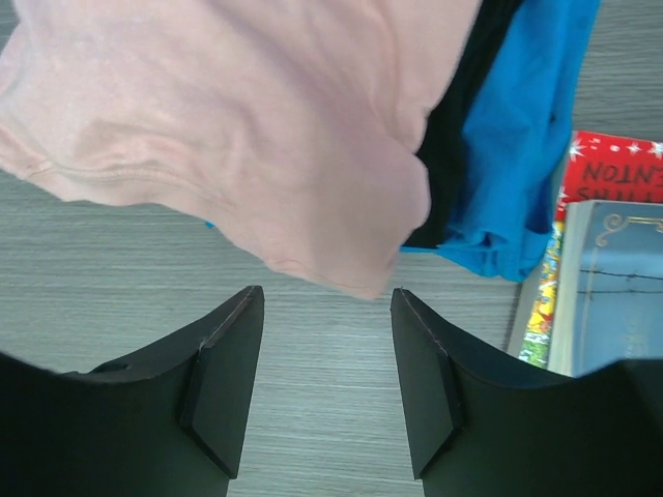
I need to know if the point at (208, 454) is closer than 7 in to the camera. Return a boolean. True
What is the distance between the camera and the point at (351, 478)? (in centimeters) That's 28.5 cm.
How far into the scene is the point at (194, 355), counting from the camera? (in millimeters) Around 83 mm.
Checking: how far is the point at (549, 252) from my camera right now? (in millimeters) Depth: 229 mm.
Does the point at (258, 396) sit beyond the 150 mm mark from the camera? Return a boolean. True
